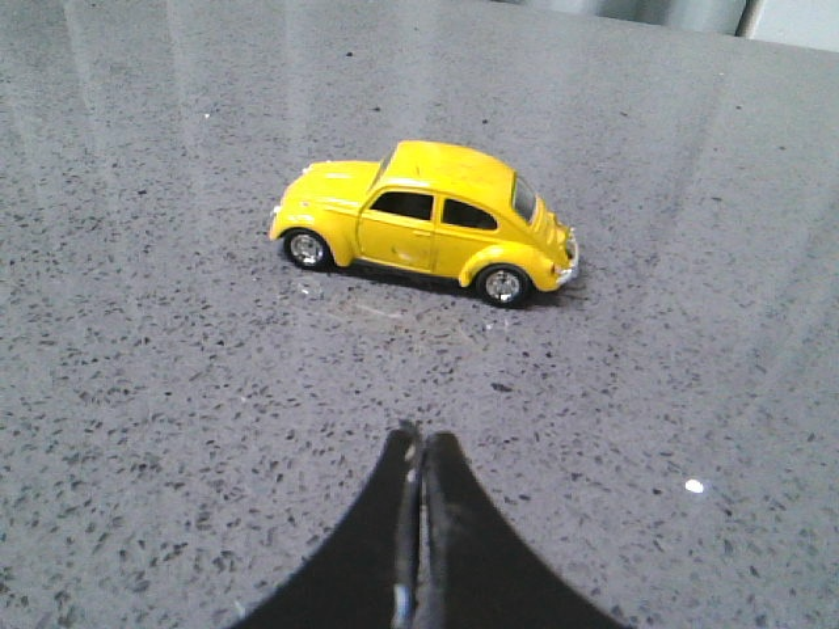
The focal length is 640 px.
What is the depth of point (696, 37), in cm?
55.0
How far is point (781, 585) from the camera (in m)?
0.152
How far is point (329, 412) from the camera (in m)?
0.180
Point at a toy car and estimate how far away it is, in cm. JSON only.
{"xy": [443, 210], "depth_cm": 21.2}
